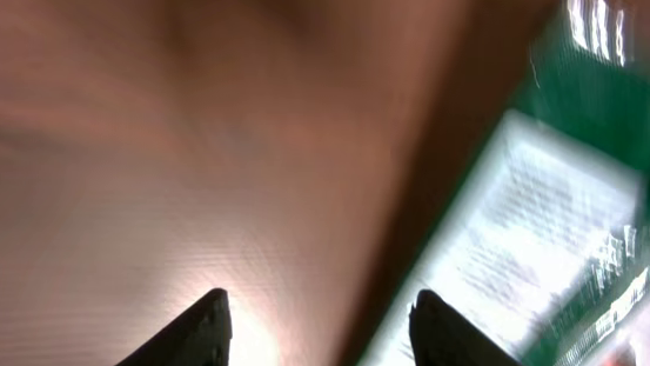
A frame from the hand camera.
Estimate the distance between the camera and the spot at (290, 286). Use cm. 20.6
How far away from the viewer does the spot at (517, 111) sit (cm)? 22.7
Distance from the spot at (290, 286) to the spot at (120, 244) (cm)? 8.7
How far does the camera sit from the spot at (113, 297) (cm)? 17.9
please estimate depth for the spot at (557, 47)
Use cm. 22.7
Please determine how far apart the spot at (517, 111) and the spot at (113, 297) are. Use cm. 24.1
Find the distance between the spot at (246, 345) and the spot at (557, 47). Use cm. 24.8
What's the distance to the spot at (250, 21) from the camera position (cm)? 17.3
